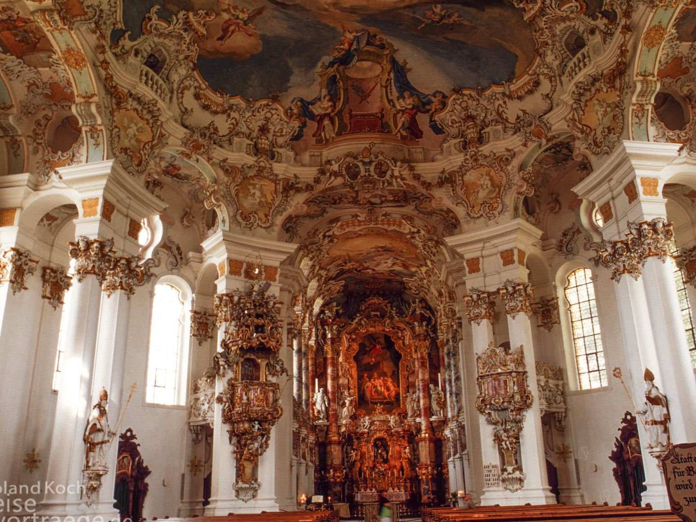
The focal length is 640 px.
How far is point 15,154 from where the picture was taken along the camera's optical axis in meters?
15.2

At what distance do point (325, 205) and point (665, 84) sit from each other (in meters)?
10.7

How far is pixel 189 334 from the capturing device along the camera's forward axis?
65.9 feet

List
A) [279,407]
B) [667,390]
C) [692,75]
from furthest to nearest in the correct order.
[279,407], [692,75], [667,390]

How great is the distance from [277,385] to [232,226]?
4672 mm

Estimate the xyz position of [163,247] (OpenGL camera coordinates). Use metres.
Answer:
(-5.65, 0.43, -19.77)

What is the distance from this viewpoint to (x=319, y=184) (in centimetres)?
1932

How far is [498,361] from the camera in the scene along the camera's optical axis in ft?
55.6

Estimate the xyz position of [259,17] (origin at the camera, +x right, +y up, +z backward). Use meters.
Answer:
(-2.24, 6.15, -16.34)

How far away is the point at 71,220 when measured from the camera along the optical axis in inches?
640

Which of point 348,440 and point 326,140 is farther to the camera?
point 348,440

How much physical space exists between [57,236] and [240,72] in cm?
646

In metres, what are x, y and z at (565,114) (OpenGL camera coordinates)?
(5.50, 3.69, -16.25)

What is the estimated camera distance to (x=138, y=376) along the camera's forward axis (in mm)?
18334

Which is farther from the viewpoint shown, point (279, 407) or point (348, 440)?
point (348, 440)

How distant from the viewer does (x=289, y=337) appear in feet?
70.7

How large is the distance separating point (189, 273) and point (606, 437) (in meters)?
13.2

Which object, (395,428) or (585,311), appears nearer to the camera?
(585,311)

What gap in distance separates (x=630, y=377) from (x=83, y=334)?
11230mm

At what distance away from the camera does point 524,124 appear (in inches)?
685

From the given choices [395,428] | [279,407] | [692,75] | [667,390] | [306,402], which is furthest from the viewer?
[395,428]

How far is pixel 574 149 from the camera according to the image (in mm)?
15806

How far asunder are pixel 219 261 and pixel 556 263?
10.1m
